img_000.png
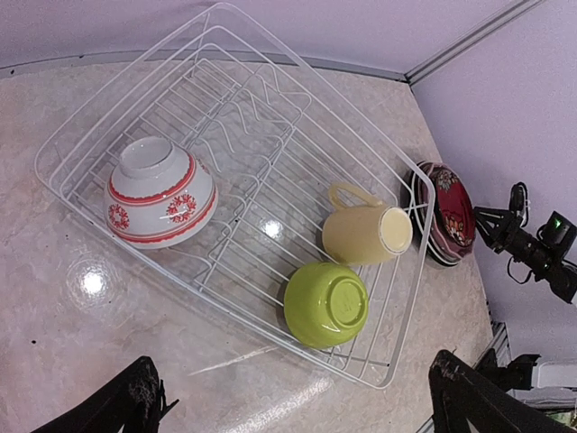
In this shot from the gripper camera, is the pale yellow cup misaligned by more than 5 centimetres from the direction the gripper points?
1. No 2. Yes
2. Yes
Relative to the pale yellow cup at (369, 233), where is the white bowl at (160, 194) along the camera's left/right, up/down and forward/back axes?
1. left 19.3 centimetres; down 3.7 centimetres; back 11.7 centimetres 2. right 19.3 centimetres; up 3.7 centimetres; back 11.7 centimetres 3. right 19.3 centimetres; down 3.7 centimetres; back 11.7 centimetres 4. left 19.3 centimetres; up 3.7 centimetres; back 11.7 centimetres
4. left 19.3 centimetres; up 3.7 centimetres; back 11.7 centimetres
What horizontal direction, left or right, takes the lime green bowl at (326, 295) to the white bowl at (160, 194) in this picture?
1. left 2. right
1. left
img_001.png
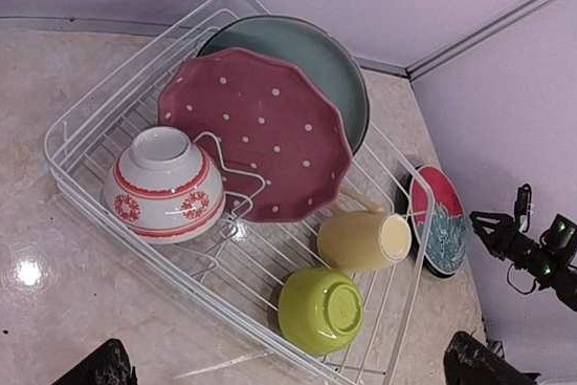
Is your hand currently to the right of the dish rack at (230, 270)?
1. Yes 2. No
1. Yes
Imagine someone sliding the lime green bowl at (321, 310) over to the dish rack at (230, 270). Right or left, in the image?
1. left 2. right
1. left
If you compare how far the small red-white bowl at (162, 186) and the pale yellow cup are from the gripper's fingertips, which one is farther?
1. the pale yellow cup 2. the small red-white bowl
1. the pale yellow cup
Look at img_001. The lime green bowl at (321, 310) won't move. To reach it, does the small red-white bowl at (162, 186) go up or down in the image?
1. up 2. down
2. down
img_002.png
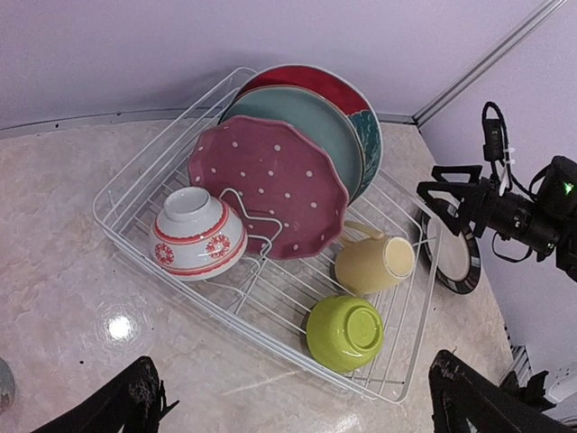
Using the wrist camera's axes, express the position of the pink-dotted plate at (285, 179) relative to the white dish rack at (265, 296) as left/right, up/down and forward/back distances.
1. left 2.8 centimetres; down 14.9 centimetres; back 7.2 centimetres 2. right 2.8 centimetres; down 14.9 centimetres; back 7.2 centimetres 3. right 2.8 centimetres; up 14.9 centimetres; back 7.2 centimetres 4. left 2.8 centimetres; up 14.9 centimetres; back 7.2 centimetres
3. right 2.8 centimetres; up 14.9 centimetres; back 7.2 centimetres
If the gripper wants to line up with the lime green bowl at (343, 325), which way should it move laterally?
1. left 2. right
2. right
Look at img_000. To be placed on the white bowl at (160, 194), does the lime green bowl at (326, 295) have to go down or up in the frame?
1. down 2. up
2. up
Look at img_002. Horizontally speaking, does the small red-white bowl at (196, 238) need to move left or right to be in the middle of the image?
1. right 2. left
1. right
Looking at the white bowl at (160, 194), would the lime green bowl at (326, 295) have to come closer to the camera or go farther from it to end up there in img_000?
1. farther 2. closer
2. closer
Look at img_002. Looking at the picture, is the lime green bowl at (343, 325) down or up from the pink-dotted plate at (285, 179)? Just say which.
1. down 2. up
1. down
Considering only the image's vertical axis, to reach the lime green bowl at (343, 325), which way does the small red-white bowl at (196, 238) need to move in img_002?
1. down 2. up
1. down
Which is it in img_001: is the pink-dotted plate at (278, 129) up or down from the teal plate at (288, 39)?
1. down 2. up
1. down
